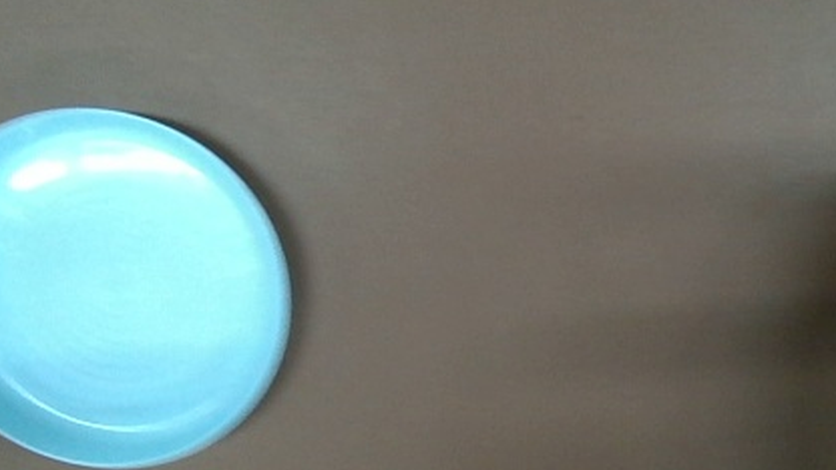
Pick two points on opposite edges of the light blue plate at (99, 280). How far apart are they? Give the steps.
True size ~ 18.6 cm
Opposite edges: (97, 109), (97, 464)
Size in pixels = 464 - 109 = 355 px
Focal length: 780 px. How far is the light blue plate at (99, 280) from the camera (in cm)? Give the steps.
Distance = focal length * true size / size in pixels = 780 * 18.6 / 355 = 40.9 cm
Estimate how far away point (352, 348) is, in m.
0.424
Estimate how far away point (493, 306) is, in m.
0.426
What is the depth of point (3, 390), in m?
0.407
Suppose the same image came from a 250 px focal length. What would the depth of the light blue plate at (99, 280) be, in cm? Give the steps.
Distance = focal length * true size / size in pixels = 250 * 18.6 / 355 = 13.1 cm
